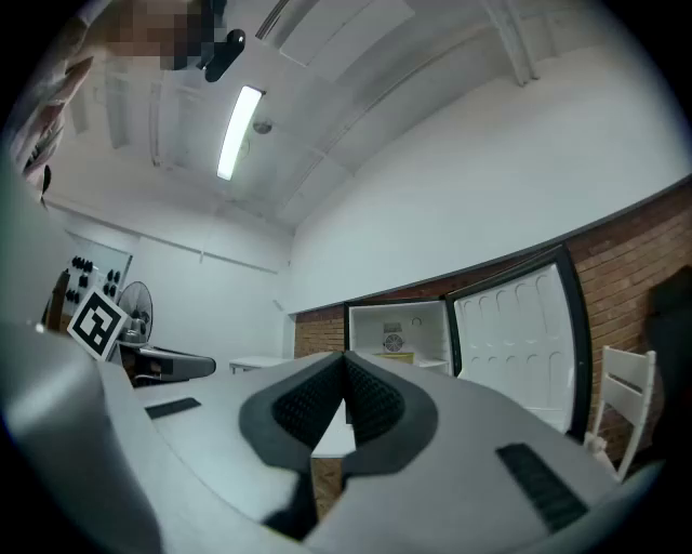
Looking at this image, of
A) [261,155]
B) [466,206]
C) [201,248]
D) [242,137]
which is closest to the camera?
[466,206]

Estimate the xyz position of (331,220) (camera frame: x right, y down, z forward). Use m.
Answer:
(-0.207, -0.707, 2.066)

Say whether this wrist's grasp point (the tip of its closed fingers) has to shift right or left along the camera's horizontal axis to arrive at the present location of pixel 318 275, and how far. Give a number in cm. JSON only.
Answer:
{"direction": "left", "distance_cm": 34.9}

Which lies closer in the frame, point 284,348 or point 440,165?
point 440,165

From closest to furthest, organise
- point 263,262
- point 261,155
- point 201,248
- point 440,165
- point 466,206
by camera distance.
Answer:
point 466,206
point 440,165
point 261,155
point 201,248
point 263,262

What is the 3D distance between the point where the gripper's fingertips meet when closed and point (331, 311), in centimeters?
185.3

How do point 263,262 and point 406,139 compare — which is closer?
point 406,139

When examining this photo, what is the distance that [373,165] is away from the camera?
5.418 ft

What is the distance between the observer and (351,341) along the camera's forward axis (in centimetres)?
57.8

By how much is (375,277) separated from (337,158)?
4.956 feet

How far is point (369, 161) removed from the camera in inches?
68.15

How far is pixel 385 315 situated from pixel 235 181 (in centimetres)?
272.2

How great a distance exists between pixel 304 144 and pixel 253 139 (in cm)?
61.9

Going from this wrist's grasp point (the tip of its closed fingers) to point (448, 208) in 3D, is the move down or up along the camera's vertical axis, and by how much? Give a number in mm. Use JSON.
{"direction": "up", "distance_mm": 487}

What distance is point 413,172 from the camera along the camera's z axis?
1201mm

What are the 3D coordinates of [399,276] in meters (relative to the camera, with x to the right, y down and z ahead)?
(0.375, 0.017, 1.135)

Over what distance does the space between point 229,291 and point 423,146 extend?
2890 millimetres

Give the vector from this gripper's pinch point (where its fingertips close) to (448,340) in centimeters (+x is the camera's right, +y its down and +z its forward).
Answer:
(38.1, 19.2, 41.5)

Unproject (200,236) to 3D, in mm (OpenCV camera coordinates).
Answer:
(-2186, -562, 1911)

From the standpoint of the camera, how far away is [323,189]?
2239mm

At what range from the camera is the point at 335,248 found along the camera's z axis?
5.989ft

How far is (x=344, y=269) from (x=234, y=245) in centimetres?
191.0

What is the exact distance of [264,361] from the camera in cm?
168.2

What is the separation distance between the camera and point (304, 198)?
238.3 centimetres

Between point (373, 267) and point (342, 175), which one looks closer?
point (373, 267)

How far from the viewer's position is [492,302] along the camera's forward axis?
1.224 feet

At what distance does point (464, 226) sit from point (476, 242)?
0.129 meters
